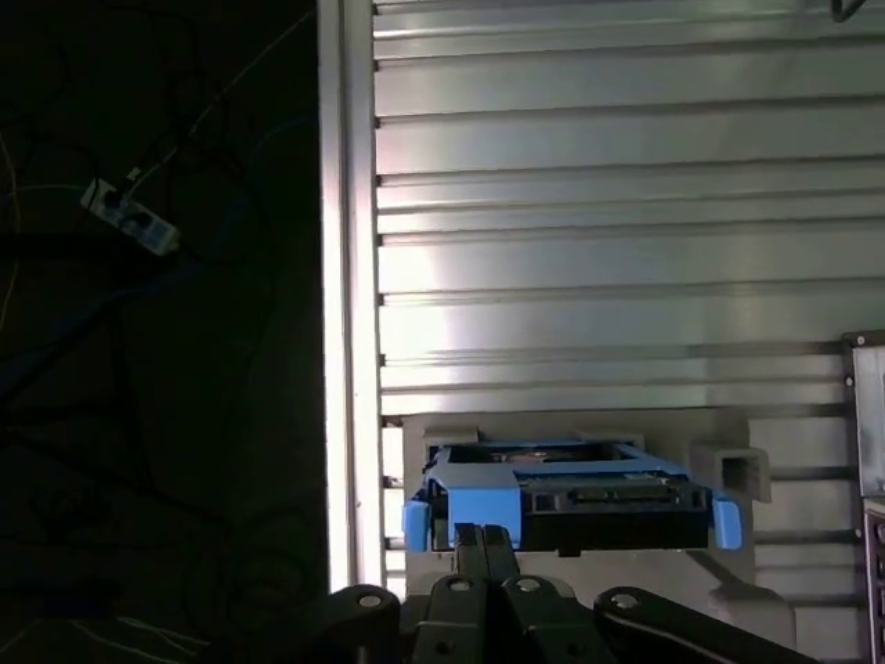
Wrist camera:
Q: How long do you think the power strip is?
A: About 24.6 cm.
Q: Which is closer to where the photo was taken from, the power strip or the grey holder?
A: The grey holder.
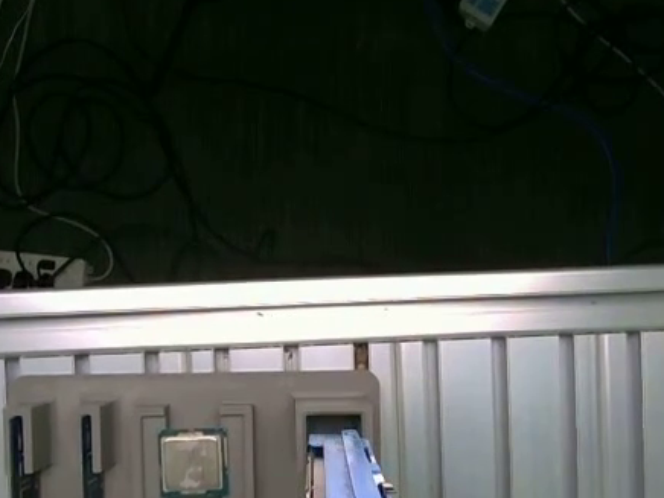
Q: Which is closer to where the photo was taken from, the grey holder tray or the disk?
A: The disk.
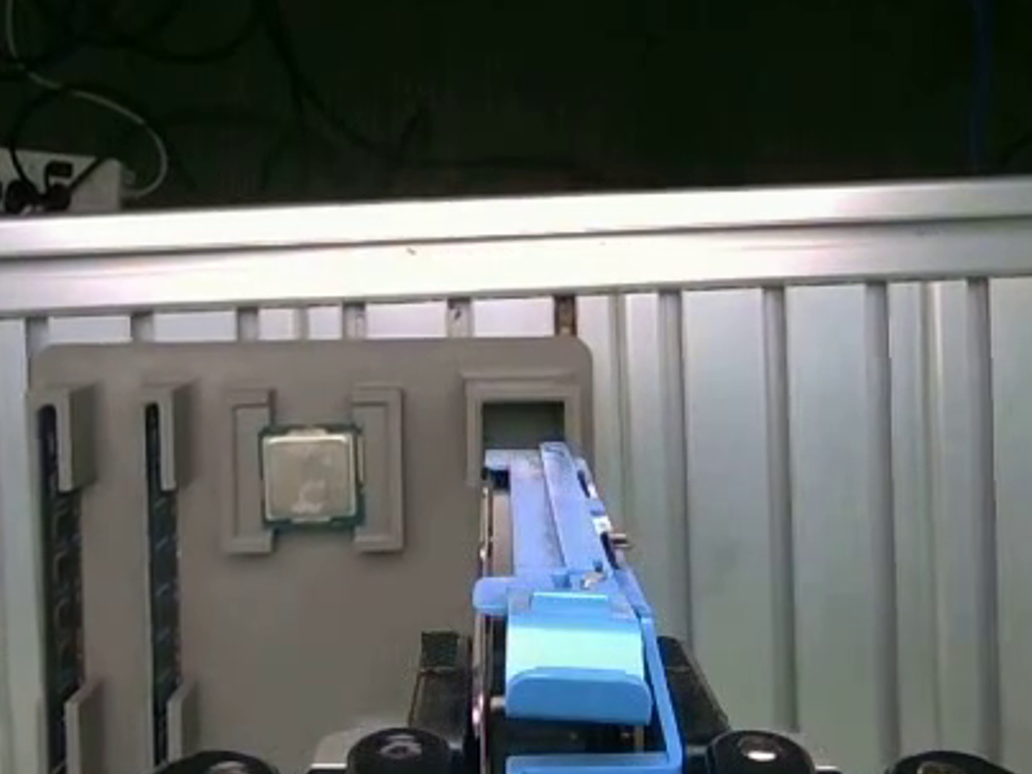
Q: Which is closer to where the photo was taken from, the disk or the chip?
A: The disk.
